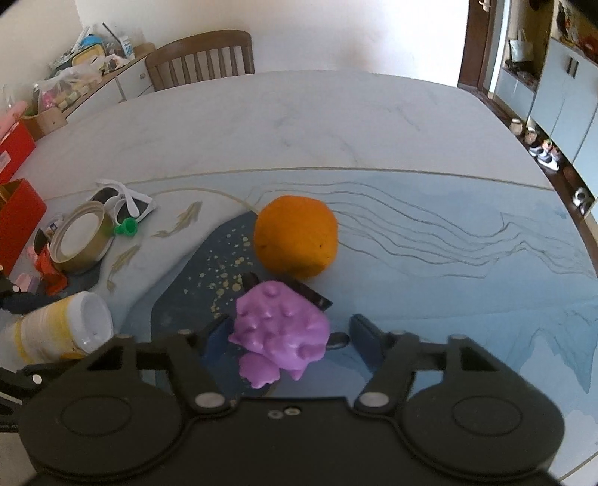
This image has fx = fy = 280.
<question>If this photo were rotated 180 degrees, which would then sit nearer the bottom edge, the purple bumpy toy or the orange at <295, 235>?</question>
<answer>the orange</answer>
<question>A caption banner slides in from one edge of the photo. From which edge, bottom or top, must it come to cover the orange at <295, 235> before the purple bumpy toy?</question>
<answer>top</answer>
